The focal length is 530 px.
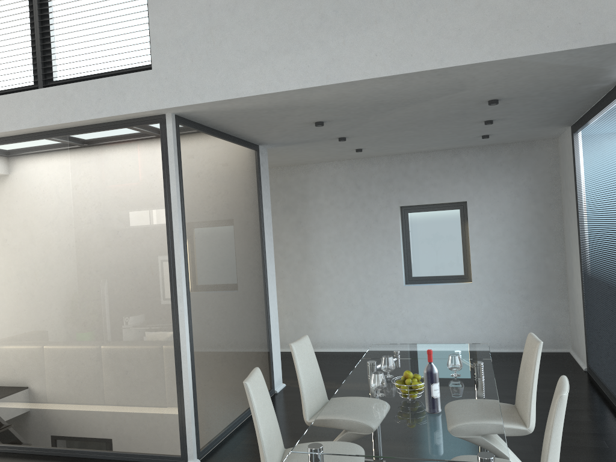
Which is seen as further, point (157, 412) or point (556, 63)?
point (157, 412)

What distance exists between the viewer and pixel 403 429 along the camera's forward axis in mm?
2584

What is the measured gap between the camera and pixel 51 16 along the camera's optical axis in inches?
173

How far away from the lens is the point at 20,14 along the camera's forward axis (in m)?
4.47

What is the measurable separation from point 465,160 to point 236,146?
3.35m

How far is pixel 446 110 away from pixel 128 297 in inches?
122

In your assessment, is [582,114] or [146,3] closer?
[146,3]

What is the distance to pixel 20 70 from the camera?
14.8 ft

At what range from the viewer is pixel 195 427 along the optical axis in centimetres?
414

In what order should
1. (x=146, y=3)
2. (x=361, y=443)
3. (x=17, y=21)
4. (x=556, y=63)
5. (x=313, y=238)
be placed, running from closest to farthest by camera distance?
(x=361, y=443)
(x=556, y=63)
(x=146, y=3)
(x=17, y=21)
(x=313, y=238)

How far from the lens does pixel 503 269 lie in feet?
22.8

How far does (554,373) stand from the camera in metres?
5.86

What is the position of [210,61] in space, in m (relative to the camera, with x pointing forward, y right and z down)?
(3.82, -0.70, -1.22)

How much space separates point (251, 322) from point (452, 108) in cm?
277

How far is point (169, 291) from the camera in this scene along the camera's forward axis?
13.5 ft

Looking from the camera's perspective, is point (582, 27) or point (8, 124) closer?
point (582, 27)

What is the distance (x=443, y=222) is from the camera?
7367 millimetres

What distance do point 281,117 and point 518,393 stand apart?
9.06 feet

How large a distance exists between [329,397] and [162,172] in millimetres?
2912

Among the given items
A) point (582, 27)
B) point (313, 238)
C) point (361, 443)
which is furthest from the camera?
point (313, 238)

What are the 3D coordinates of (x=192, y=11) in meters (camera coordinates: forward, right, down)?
(3.85, -0.83, -1.59)

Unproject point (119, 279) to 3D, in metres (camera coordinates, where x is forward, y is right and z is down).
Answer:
(4.24, -1.50, 0.39)

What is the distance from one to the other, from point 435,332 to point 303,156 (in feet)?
9.70
